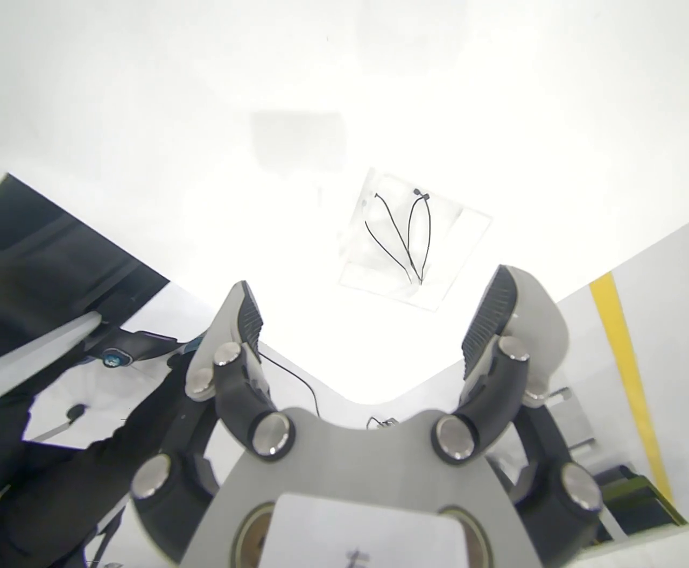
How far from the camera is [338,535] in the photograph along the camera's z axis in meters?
0.042

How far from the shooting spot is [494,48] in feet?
0.556

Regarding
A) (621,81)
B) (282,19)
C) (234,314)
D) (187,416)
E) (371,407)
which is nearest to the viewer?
(187,416)

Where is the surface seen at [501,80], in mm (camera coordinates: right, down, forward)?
(102, -137, 178)

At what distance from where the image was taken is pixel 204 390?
7.7 cm

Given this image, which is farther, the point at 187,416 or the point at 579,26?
the point at 579,26

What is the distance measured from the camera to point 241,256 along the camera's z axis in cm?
22.2

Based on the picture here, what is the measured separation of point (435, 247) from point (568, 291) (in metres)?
0.173

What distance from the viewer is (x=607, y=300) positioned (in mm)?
1144

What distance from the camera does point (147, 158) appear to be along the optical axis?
182 millimetres

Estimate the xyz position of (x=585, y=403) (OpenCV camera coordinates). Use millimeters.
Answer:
(1365, 854, 1485)

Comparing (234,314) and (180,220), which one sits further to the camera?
(180,220)

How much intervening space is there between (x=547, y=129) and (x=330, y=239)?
203mm

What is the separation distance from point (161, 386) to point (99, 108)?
0.977 m

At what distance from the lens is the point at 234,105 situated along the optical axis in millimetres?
172

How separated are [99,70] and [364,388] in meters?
0.373

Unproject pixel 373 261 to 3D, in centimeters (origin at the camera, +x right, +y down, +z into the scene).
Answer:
(0.8, -0.4, 23.6)

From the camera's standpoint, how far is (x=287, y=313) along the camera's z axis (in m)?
0.254

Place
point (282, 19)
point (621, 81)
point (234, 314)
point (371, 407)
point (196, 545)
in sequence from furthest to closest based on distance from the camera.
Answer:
point (371, 407), point (621, 81), point (282, 19), point (234, 314), point (196, 545)

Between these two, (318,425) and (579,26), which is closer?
(318,425)

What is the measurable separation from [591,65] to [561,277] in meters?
0.189

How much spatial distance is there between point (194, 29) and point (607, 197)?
0.356m

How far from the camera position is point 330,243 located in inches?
8.83
